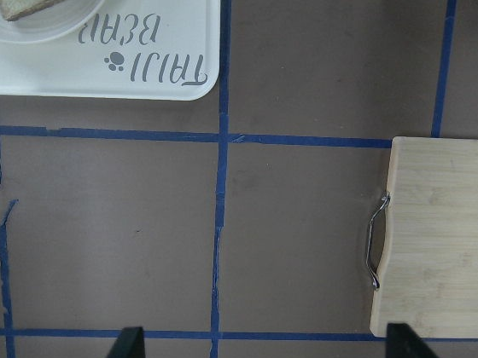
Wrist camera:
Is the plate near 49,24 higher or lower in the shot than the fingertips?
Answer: Higher.
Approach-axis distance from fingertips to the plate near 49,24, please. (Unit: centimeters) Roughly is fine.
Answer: Approx. 26 cm.
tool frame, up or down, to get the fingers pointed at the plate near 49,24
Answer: Up.
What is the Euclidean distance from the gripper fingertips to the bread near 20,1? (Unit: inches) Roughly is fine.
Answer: Approx. 16 in.
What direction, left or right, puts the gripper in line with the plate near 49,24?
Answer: Left.
